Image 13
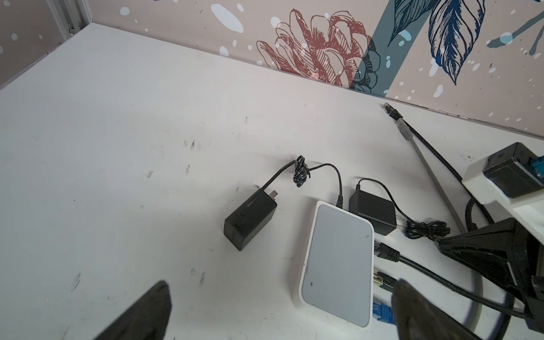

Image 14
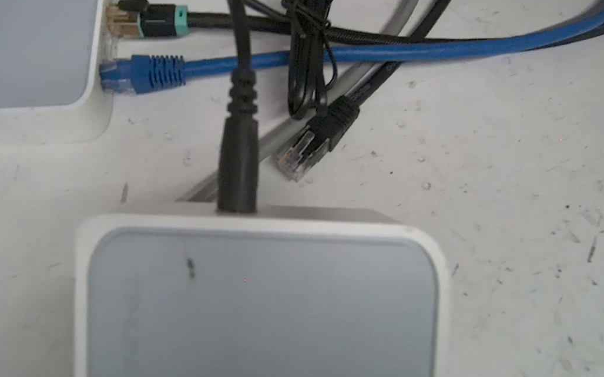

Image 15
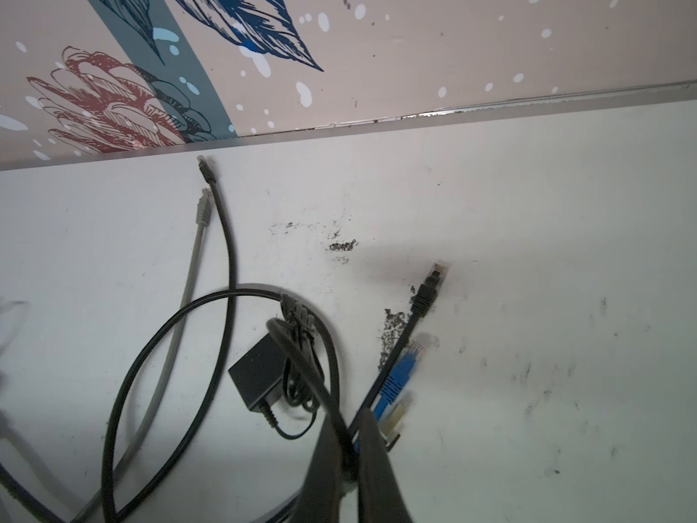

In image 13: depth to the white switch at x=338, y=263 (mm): 228
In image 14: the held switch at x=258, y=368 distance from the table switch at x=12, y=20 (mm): 171
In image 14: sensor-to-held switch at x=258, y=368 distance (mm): 68
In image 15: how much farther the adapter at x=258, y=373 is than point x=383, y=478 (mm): 143
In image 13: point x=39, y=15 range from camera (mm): 378
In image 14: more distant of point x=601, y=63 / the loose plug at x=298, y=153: point x=601, y=63
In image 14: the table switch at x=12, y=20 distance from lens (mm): 152
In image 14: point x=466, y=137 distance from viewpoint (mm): 188
